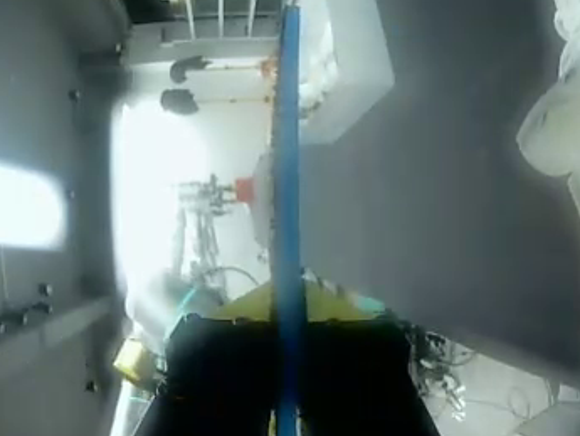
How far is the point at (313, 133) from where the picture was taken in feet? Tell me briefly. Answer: I'd estimate 2.6 feet.
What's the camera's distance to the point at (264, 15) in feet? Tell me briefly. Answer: Around 15.7 feet.
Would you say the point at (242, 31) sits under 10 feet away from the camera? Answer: No.
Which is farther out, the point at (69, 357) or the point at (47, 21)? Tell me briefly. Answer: I'd go with the point at (69, 357).
